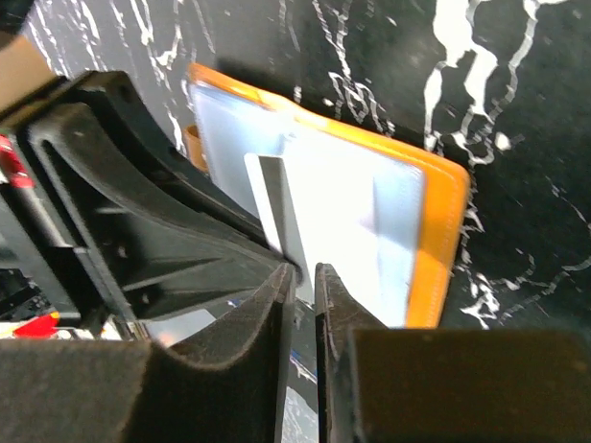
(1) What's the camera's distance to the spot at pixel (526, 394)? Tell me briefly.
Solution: The spot at pixel (526, 394) sits about 30 mm away.
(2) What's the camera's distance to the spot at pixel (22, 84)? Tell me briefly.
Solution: The spot at pixel (22, 84) sits about 160 mm away.
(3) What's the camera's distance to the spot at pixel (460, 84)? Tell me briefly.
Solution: The spot at pixel (460, 84) sits about 121 mm away.
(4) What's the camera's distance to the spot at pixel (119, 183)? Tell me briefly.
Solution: The spot at pixel (119, 183) sits about 159 mm away.
